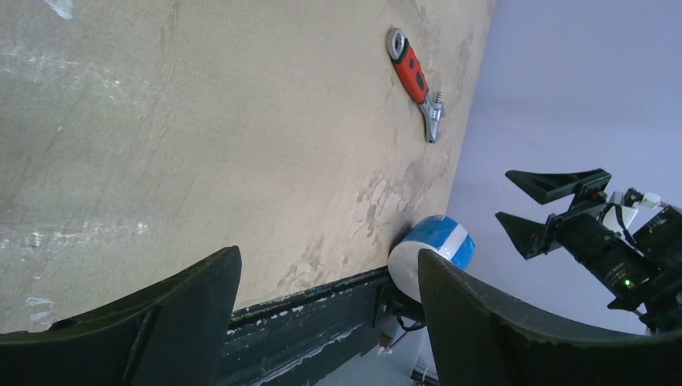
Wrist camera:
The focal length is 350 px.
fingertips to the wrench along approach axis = 319 mm
